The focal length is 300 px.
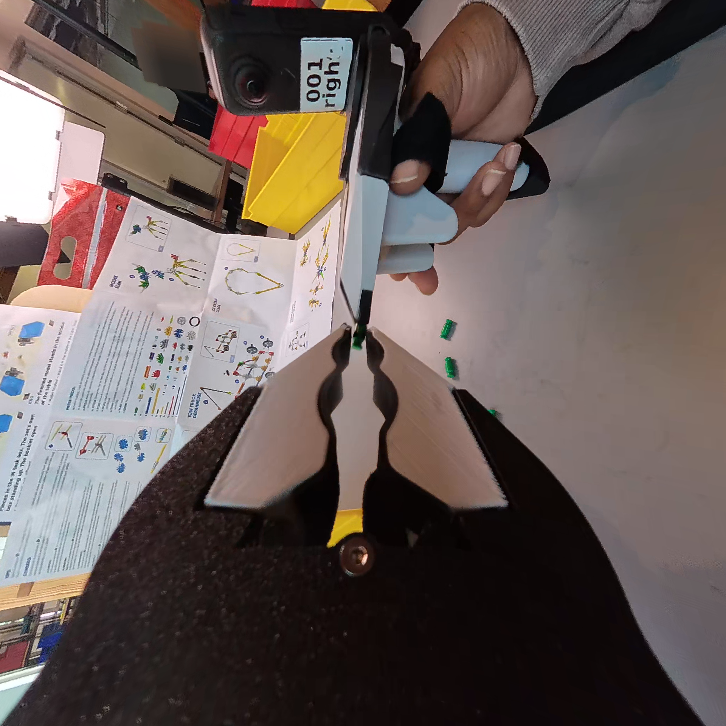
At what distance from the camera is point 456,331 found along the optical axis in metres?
0.269

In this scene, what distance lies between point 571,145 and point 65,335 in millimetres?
637

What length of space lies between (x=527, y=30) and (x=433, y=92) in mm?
58

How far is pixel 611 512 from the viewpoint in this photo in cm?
16.5

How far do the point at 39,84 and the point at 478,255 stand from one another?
5587mm

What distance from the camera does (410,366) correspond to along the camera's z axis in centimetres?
10.8

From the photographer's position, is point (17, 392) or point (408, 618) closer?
point (408, 618)

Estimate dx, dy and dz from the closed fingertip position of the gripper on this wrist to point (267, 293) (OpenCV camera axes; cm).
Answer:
(-17.7, -11.3, 41.1)

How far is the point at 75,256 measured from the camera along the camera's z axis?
493 millimetres

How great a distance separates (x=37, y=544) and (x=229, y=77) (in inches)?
20.41

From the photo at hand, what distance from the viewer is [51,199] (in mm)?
558

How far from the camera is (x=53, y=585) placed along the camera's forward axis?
1.831 feet

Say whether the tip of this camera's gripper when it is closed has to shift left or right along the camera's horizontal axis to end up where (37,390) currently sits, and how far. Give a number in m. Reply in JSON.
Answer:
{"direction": "left", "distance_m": 0.446}

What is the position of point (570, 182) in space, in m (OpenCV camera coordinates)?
(0.149, -0.130, 0.219)

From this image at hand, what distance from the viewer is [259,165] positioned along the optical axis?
605 mm

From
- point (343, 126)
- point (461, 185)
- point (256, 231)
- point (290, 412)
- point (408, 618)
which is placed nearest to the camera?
point (408, 618)

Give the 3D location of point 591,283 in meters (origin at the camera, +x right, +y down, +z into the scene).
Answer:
(0.147, -0.051, 0.195)

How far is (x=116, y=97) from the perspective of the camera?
12.104ft

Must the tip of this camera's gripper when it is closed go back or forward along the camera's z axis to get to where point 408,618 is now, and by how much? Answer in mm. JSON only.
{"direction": "back", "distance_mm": 108}

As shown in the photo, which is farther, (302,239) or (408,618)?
(302,239)

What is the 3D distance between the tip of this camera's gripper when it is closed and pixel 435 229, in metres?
0.066

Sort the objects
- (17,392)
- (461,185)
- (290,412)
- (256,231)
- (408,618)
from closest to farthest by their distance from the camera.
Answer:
(408,618) < (290,412) < (461,185) < (17,392) < (256,231)

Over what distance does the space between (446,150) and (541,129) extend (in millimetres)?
164

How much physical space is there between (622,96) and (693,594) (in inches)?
11.50

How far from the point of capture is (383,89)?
0.135 metres

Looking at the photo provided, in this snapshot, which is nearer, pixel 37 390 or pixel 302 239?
pixel 37 390

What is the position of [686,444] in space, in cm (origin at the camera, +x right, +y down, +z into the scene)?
(15.8, 4.0, 14.9)
